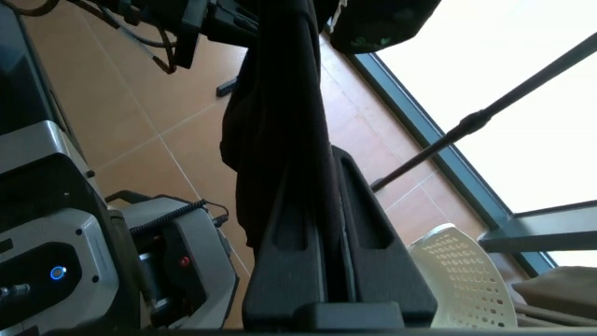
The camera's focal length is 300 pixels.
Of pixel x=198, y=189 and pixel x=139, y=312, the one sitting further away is pixel x=198, y=189.
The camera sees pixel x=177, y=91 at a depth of 1.36m.
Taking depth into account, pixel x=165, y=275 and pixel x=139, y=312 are 0.61m apart.
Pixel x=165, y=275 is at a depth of 0.93m.
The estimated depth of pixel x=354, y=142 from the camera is 1.43m.
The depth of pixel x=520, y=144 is 1.22m.
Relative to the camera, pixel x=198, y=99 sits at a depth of 1.36m.
